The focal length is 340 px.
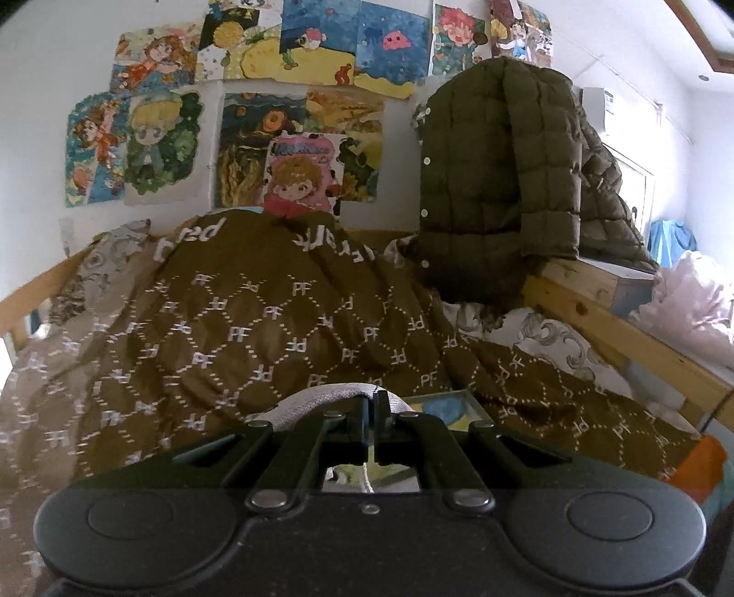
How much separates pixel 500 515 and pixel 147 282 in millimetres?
706

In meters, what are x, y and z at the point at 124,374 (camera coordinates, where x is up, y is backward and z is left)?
(-0.091, -0.430, 0.388)

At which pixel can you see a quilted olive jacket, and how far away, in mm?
(500, 184), 733 mm

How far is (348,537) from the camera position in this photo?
0.159 ft

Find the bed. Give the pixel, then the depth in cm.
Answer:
(592, 317), 58.3 cm

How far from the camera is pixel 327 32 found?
2.744 feet

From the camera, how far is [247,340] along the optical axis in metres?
0.54

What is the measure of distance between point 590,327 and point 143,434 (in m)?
0.78

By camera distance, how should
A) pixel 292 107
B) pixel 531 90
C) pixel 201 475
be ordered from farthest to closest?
pixel 292 107 > pixel 531 90 > pixel 201 475

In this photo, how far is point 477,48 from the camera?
980 mm

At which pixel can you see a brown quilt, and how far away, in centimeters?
(257, 322), 55.8 centimeters

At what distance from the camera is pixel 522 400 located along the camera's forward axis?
505mm

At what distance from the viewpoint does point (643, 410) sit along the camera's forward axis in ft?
1.36

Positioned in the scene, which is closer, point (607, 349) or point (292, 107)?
point (607, 349)

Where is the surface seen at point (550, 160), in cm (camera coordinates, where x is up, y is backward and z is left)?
(32.8, -60.1, -37.8)

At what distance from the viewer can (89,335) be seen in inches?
17.08

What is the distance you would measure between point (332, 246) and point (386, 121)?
61.2 centimetres

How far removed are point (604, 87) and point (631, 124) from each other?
0.24 meters

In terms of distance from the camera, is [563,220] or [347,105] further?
[347,105]

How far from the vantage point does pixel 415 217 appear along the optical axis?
118.7 cm
